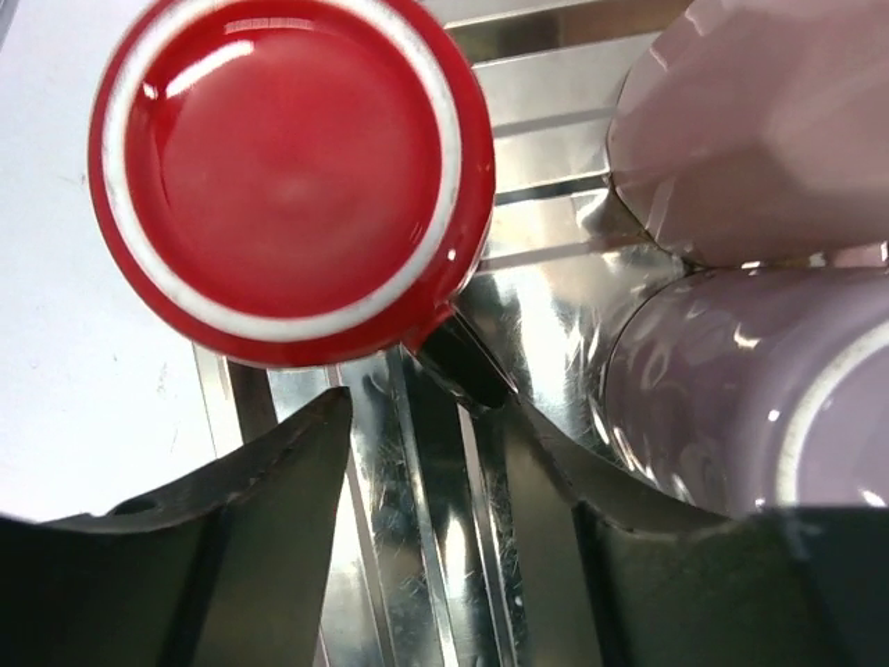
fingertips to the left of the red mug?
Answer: no
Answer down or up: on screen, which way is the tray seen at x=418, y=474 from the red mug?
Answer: down
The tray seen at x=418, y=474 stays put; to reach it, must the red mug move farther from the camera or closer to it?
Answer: farther
